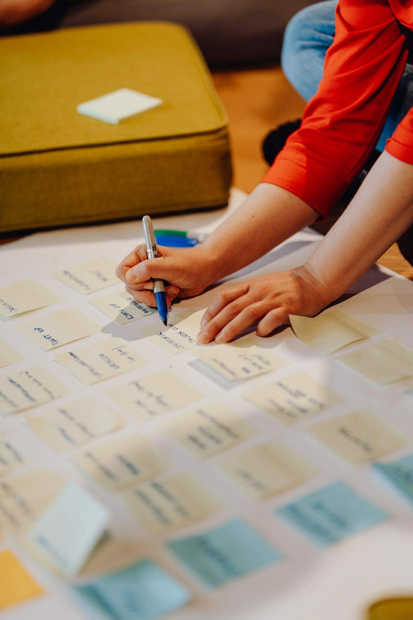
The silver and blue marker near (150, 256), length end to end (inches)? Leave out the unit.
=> 5.2
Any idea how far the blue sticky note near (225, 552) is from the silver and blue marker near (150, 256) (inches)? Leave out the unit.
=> 15.9
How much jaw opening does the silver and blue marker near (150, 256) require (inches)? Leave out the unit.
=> 0.5
